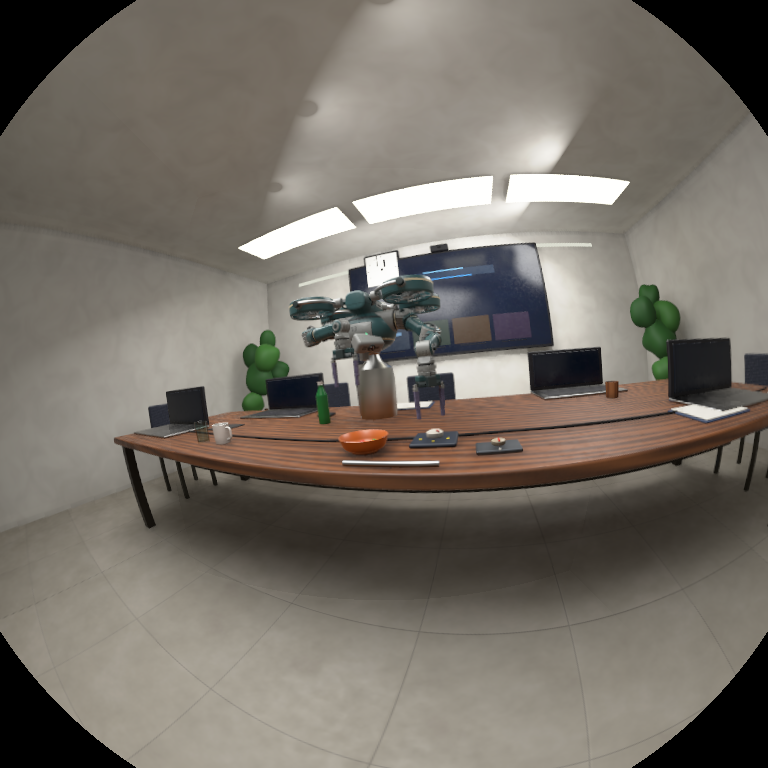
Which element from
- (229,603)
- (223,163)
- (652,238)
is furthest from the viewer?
(652,238)

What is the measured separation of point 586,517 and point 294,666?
173.4cm

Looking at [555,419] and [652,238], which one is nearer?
[555,419]

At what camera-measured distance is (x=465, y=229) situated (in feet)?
11.61

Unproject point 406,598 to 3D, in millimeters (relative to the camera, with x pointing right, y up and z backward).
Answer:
(101, -966, -975)

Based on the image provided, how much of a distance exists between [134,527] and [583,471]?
9.227ft

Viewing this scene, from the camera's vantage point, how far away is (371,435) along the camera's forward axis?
0.99m

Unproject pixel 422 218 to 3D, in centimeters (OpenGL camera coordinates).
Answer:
(51.5, 221.4, -320.4)

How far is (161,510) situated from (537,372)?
131.65 inches

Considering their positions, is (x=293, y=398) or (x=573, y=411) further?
(x=293, y=398)

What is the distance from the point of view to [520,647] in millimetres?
573

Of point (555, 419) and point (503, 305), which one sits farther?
point (503, 305)

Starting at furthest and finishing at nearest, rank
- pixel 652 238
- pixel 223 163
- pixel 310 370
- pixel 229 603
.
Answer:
1. pixel 310 370
2. pixel 652 238
3. pixel 223 163
4. pixel 229 603

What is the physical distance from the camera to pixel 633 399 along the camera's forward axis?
1.04 metres

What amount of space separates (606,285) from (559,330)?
1222mm

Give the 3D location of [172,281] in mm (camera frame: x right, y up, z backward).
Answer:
(-2975, 1442, -2884)

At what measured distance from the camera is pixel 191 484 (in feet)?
7.89

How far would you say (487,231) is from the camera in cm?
358.0

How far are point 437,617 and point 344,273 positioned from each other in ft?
15.37

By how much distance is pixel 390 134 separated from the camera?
5.357 feet

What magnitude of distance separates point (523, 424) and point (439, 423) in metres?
0.39

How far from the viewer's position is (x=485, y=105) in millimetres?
1226

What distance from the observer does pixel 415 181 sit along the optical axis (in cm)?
236.4
